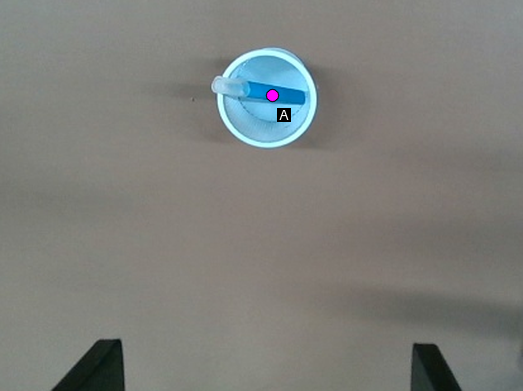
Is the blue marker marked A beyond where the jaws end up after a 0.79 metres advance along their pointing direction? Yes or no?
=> No.
